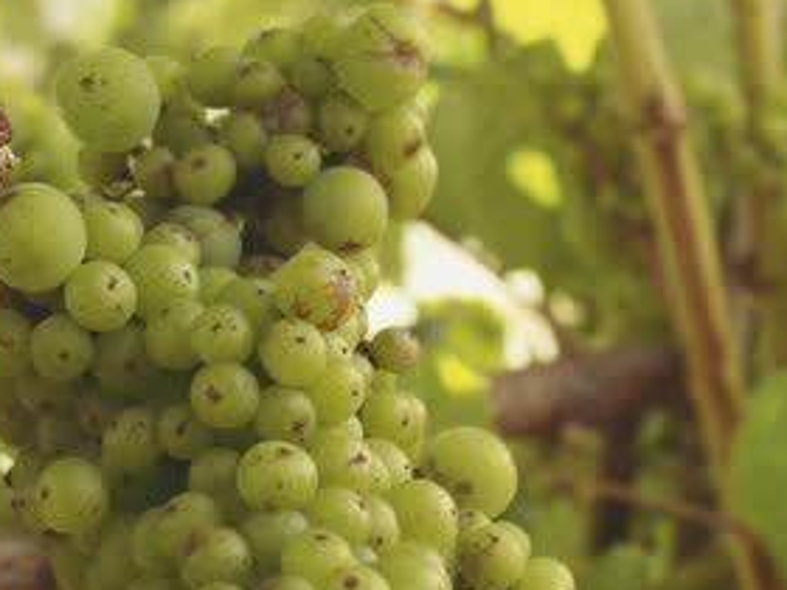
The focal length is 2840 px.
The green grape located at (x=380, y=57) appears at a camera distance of 0.373 m.
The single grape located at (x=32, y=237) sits 0.351 m from the camera.
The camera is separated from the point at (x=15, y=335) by 0.362 m.
